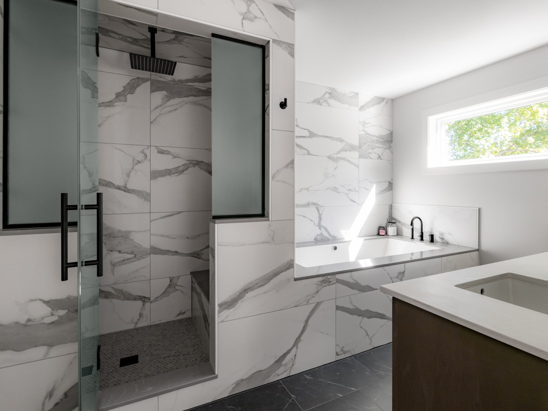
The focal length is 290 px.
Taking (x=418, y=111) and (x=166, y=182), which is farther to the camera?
(x=418, y=111)

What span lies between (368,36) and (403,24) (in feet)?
0.85

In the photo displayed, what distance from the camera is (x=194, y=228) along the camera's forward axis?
8.60ft

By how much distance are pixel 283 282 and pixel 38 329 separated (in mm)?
1305

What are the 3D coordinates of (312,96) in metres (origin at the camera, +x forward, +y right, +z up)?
(3.26, 0.43, 1.22)

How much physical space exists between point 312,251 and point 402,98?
228 cm

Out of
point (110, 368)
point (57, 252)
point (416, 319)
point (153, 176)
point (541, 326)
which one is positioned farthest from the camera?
point (153, 176)

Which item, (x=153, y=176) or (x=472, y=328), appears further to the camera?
(x=153, y=176)

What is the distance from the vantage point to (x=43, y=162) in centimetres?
147

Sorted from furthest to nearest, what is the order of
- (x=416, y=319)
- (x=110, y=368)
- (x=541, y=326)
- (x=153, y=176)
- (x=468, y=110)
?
(x=468, y=110)
(x=153, y=176)
(x=110, y=368)
(x=416, y=319)
(x=541, y=326)

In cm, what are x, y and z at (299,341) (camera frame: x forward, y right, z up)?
(196, 17, -92)

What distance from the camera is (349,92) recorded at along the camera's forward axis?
349 centimetres

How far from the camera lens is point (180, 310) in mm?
2575

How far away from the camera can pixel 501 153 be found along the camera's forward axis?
2.76 metres

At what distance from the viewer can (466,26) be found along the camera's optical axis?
2.10 m

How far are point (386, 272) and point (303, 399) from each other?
1101 millimetres

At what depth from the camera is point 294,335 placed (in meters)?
1.94

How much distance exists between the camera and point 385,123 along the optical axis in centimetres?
376

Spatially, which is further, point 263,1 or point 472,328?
point 263,1

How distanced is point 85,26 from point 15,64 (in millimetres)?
554

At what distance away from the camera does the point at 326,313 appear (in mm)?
2039

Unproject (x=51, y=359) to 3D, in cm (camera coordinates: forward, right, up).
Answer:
(143, -108, -75)

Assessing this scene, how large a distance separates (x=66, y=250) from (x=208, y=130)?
166 cm
